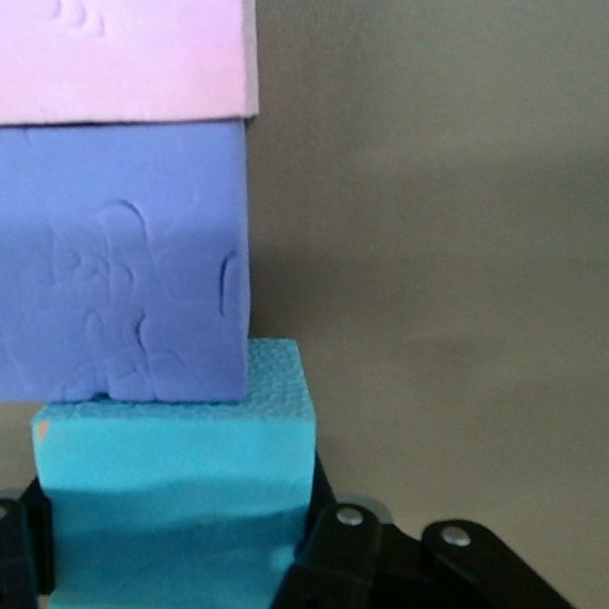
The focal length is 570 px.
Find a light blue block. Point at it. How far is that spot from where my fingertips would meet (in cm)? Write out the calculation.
Where the fingertips would meet: at (189, 478), depth ≈ 16.4 cm
Light blue block: at (180, 500), depth ≈ 11.8 cm
Ahead = object depth − fingertip depth = 11.8 − 16.4 = -4.6 cm
Right of the fingertips ≈ 0.1 cm
Down from the fingertips ≈ -1.3 cm
Total distance = √(ahead² + right² + down²) = √((-4.6)² + 0.1² + (-1.3)²) = 4.8 cm
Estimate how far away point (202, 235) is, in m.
0.109
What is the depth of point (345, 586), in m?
0.087
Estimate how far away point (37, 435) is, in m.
0.117
